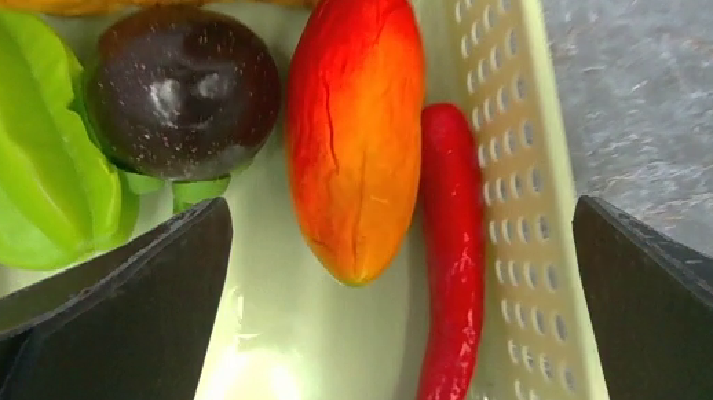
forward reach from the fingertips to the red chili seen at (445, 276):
2 cm
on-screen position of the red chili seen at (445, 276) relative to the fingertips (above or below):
below
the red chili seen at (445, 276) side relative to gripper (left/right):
right
